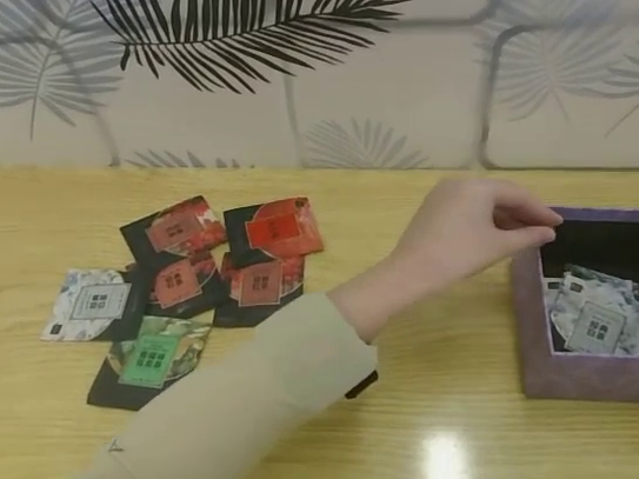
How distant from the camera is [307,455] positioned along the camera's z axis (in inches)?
19.12

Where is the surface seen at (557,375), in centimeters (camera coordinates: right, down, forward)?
(17.8, 11.3, 45.6)

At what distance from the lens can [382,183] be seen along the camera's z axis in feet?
2.131

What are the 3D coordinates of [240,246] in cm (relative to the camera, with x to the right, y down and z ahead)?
(-7.7, 0.6, 61.2)

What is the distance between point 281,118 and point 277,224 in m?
0.120

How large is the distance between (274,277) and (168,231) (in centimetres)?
12.7

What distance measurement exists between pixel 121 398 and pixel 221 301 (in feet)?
0.384

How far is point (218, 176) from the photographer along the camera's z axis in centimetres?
67.9

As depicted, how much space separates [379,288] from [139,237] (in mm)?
329

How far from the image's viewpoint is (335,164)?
658 millimetres

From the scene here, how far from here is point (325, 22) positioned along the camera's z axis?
1.699 feet

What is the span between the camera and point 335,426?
0.496 metres

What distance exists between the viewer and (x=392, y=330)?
0.537 metres

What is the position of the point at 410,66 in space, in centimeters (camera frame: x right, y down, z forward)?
(8.4, -17.8, 54.5)

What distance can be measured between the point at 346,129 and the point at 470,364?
11.04 inches

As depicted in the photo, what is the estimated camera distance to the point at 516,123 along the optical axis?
1.944 ft

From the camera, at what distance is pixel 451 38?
1.700ft
